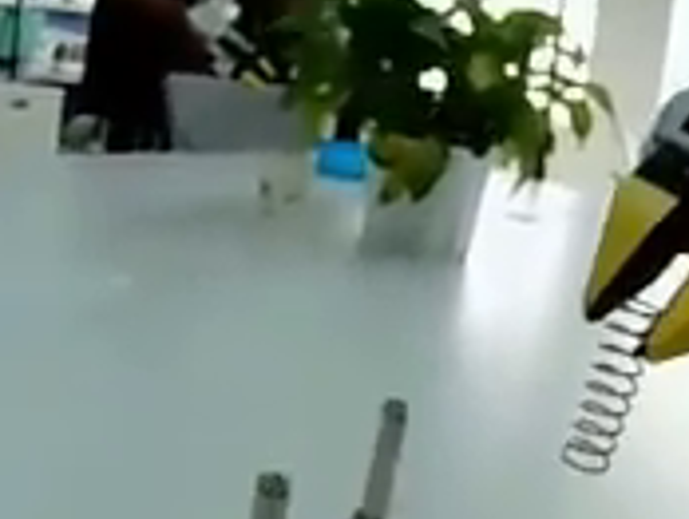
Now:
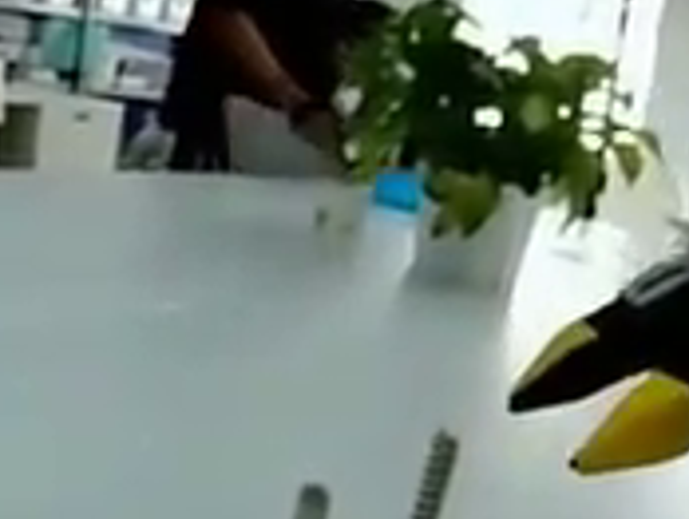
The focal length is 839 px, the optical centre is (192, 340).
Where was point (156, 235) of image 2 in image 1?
[97, 217]
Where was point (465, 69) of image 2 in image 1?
[407, 30]
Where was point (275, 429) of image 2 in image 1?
[222, 417]
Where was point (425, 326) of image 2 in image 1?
[378, 297]
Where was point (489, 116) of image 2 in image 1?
[433, 78]
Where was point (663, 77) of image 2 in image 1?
[605, 35]
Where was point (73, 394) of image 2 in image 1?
[15, 386]
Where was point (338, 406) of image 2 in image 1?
[293, 383]
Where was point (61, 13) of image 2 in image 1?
out of view
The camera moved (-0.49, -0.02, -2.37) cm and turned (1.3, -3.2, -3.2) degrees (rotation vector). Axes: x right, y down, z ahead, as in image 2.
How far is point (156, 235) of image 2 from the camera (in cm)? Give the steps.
In image 1: (97, 217)
Lens distortion: small
Corrected for the turn = (97, 217) rotated by (-1.3, 3.2, 3.2) degrees = (151, 233)
Disparity in x = 151 − 156 = -5 px, too small to triangulate
Estimated depth ≈ 93.9 cm
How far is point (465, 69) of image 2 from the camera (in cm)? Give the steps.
In image 1: (407, 30)
Lens distortion: too large to triangulate
Estimated depth ≈ 83.6 cm
